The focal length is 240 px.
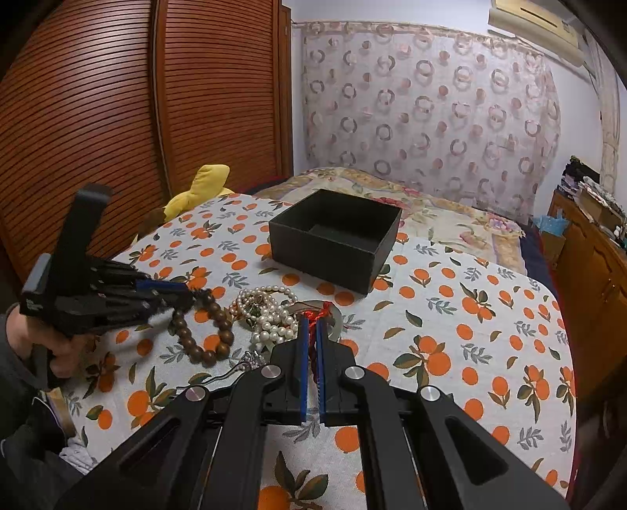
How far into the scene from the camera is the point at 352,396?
0.231 ft

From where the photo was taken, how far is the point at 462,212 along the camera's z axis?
1.092 meters

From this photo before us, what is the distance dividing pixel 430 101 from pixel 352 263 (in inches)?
77.60

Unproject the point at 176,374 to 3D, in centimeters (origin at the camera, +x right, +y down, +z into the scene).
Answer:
(-12.3, 9.9, 17.7)

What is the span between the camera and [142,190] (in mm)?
707

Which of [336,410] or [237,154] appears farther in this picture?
[237,154]

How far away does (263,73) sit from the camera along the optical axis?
3.086 feet

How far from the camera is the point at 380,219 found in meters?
0.327

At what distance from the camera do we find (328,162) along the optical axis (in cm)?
218.8

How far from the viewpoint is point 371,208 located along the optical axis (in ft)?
1.073

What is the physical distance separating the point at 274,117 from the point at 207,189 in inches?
32.05

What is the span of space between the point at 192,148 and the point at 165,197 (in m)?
0.222

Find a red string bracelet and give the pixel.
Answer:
[314,316]

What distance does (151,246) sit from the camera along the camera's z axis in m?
0.345

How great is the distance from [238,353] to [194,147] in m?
0.917

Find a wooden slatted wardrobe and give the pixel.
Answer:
[118,118]

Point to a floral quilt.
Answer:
[431,208]

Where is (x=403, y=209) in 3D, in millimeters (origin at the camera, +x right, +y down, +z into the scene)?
(445, -268, 1095)

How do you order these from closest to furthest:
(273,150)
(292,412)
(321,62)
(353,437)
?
1. (292,412)
2. (353,437)
3. (273,150)
4. (321,62)

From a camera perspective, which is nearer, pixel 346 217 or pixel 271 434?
pixel 271 434
